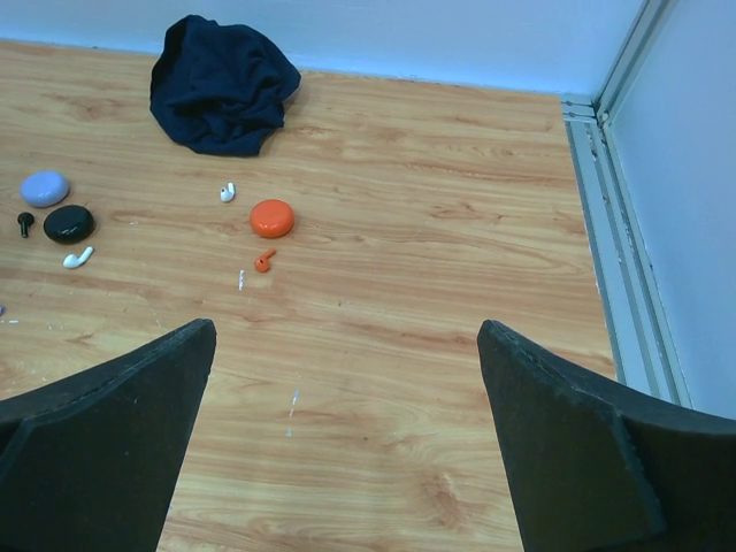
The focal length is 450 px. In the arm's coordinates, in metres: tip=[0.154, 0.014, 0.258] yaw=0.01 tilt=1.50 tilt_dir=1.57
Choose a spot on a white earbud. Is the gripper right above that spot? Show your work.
White earbud: pixel (73, 261)
Where the gripper would land: (346, 487)
Gap right in the image ≈ -0.294 m
Gap up in the image ≈ 0.216 m
Image right, in the arm's axes = (cos(yaw), sin(yaw)) = (cos(0.01), sin(0.01)) = (1.000, 0.010)
Image up, in the arm's axes = (-sin(yaw), cos(yaw)) = (-0.010, 1.000)
Move = gap right * image right + gap up * image up = -0.294 * (1.000, 0.010) + 0.216 * (-0.010, 1.000) = (-0.296, 0.213) m
New position = tip + move = (0.154, 0.014) + (-0.296, 0.213) = (-0.142, 0.227) m
Distance to move = sqrt((-0.296)^2 + 0.213^2) = 0.365 m
Lined up (within 0.02 m)? 0.365 >= 0.02, so no
